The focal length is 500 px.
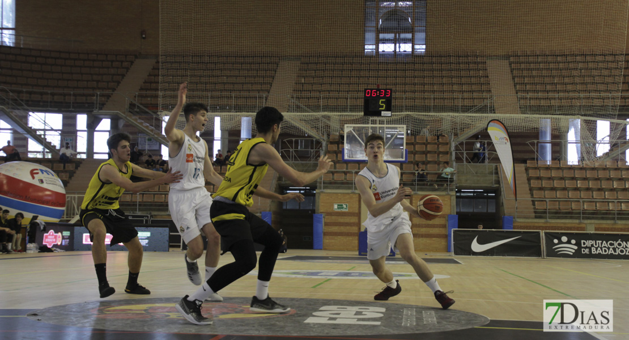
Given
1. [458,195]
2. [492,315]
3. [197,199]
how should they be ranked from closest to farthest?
[492,315], [197,199], [458,195]

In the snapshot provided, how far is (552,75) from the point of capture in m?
26.2

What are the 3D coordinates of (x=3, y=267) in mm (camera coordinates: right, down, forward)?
(-5703, 1780, 9164)

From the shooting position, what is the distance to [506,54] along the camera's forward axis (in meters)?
28.6

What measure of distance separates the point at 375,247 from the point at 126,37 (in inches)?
1199

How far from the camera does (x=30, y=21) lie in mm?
30438

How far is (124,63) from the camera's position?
3031 cm

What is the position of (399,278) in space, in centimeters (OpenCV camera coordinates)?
(134, 171, 790)

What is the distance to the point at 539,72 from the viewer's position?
87.3 feet

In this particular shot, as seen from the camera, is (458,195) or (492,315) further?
(458,195)

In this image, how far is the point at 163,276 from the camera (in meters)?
7.63

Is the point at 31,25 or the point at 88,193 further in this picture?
the point at 31,25

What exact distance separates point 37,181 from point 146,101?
1209cm

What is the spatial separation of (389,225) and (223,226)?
6.51 feet

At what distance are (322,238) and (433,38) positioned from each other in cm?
1396

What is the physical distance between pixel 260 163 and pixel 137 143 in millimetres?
26469

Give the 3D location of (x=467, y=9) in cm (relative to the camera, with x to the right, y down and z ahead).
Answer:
(858, -896, 2800)

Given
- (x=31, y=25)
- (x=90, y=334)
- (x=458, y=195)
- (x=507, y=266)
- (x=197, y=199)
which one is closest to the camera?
(x=90, y=334)

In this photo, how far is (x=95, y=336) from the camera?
10.8 ft

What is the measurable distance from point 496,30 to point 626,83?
7.28m

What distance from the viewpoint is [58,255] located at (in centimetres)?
1311

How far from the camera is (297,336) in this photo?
130 inches

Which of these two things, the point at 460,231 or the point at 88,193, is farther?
the point at 460,231
